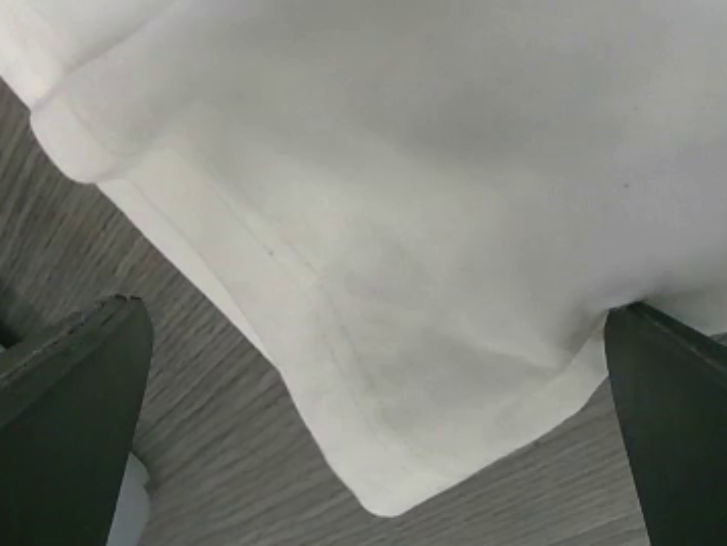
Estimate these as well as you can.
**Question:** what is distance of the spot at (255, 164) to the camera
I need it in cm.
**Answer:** 16.8 centimetres

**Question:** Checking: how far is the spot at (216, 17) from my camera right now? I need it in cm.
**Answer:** 14.7 centimetres

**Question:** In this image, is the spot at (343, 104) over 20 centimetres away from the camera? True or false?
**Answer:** false

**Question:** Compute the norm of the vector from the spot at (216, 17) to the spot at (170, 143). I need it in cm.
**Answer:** 3.7 centimetres

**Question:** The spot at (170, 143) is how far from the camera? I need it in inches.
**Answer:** 6.9 inches

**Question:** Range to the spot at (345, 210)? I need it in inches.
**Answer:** 6.5 inches

